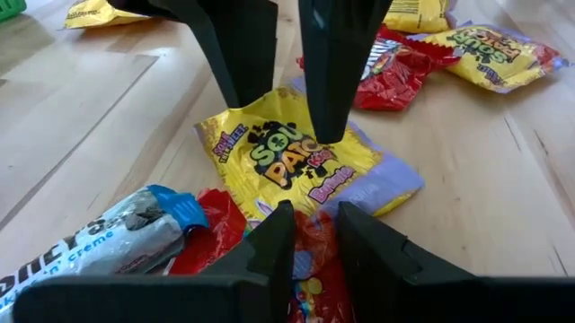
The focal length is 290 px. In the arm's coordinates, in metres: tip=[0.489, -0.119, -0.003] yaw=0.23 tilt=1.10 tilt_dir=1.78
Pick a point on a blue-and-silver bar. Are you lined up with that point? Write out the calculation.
Blue-and-silver bar: at (100, 237)
Where the gripper would land, going straight down: (316, 215)
Gap right in the image: about -0.071 m
Gap up in the image: about -0.014 m
Image right, in the arm's axes = (cos(yaw), sin(yaw)) = (cos(0.23), sin(0.23)) = (0.974, 0.228)
Image up, in the arm's axes = (-sin(yaw), cos(yaw)) = (-0.228, 0.974)
Move = gap right * image right + gap up * image up = -0.071 * (0.974, 0.228) + (-0.014) * (-0.228, 0.974) = (-0.066, -0.030) m
Target = tip + move = (0.489, -0.119) + (-0.066, -0.030) = (0.423, -0.149) m
Length of the move = sqrt((-0.066)^2 + (-0.030)^2) = 0.072 m
Lined up (within 0.02 m)? 0.072 >= 0.02, so no
